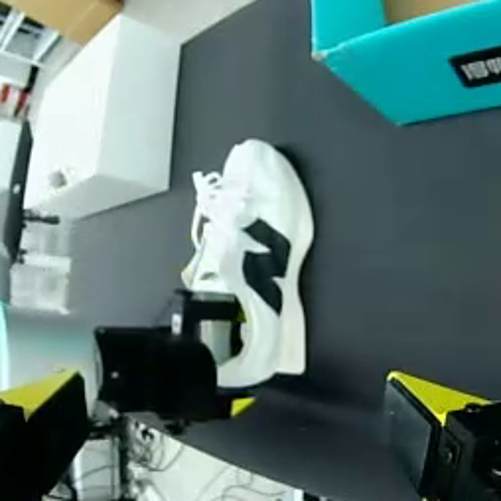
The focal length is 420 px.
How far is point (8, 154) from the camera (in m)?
1.65
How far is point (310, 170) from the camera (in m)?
0.49
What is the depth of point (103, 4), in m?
3.01
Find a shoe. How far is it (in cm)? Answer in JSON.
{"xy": [255, 219], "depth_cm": 45.9}
